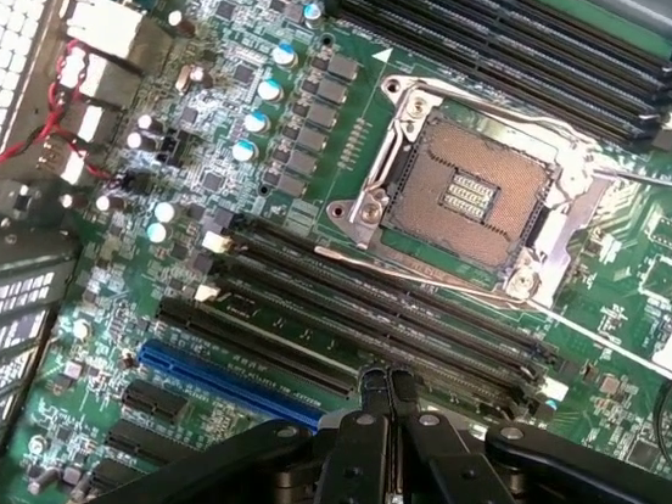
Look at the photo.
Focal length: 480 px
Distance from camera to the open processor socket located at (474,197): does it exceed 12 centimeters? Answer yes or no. yes
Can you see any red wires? Yes, there are red wires at the left of the view.
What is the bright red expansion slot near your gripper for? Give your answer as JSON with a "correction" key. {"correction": "The brightly coloured slot near my gripper is blue, not red; it looks like an expansion slot for a plug-in card."}
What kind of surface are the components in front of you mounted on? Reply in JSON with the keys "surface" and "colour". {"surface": "circuit board", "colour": "green"}
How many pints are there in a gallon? Eight pints
